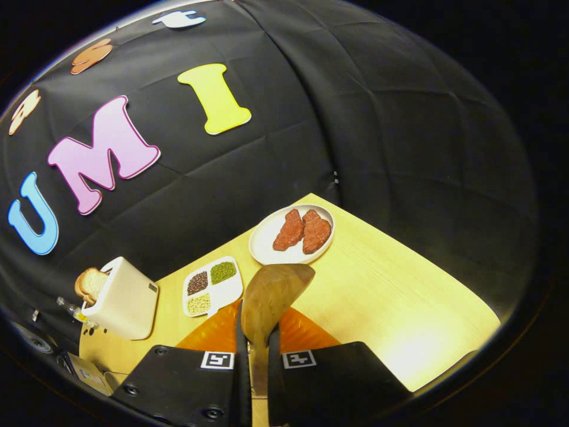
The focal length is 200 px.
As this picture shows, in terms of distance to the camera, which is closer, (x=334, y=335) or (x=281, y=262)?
(x=334, y=335)

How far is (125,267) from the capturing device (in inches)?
13.25

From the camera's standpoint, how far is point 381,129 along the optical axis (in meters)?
0.55

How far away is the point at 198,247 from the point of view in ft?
2.00

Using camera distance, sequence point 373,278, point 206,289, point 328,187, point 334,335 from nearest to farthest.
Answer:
point 334,335, point 373,278, point 206,289, point 328,187

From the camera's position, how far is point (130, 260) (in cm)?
48.1

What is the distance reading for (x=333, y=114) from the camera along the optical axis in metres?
0.64

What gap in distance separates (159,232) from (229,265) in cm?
30.1

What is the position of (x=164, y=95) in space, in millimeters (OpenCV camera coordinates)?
(-353, -434, 395)

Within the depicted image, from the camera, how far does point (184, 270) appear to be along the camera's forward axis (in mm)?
472

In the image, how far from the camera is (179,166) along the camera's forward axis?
50.2cm

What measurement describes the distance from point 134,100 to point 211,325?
68.1cm

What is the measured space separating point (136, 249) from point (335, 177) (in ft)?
2.89

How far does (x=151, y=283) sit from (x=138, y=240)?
18.5cm

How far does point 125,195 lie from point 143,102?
0.34 meters

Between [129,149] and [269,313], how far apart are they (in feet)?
2.00

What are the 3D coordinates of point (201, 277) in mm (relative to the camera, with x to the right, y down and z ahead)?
(-202, 181, 415)

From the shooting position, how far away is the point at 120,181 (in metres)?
0.41

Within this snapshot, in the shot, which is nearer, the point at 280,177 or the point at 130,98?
the point at 130,98

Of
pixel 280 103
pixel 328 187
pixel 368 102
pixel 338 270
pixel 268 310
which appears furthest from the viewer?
pixel 328 187

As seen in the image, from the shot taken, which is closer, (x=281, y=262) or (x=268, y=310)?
(x=268, y=310)

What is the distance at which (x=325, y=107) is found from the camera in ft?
2.10

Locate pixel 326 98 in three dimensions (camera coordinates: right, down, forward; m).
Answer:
(0.185, -0.503, 0.599)
